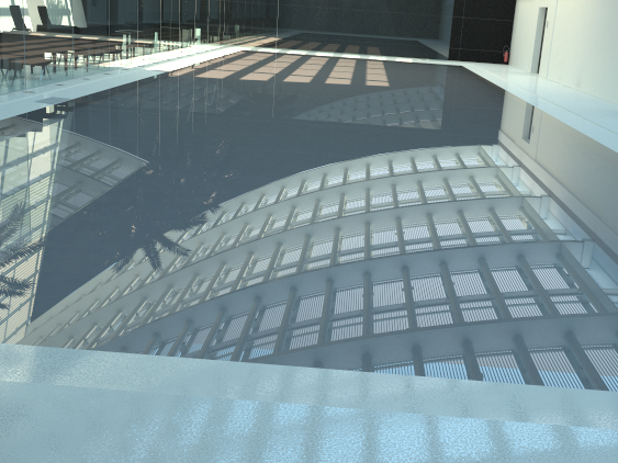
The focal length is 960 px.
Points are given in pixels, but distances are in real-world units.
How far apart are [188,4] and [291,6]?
8.71 meters

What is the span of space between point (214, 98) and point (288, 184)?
8938 mm

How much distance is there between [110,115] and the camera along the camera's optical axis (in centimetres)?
1457

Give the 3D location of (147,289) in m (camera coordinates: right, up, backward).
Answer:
(-0.99, -0.36, -5.91)

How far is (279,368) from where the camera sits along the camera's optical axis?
470 centimetres

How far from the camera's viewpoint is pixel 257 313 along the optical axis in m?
5.57

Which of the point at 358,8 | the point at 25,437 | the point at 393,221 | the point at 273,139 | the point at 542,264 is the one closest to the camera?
the point at 25,437

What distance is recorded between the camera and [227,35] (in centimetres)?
4034

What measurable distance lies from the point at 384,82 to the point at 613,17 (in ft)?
19.3

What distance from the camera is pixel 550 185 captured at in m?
10.8

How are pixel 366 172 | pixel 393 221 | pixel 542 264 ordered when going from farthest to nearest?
pixel 366 172 → pixel 393 221 → pixel 542 264

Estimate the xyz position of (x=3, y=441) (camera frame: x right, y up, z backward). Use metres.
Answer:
(-1.17, -0.81, -3.63)

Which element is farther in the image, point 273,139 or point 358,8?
point 358,8

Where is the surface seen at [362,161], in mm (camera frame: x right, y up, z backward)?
(650, 826, -11687)

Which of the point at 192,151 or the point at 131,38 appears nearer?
the point at 192,151

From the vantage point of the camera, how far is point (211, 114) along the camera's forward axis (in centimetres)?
1561

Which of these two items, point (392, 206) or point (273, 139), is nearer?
point (392, 206)

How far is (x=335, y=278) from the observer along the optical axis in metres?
6.43

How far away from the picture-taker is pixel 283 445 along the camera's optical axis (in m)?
3.74

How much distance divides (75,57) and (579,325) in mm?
16066

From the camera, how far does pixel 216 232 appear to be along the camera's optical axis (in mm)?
7540

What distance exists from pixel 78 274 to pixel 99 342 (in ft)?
4.27

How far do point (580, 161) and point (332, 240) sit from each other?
656 cm
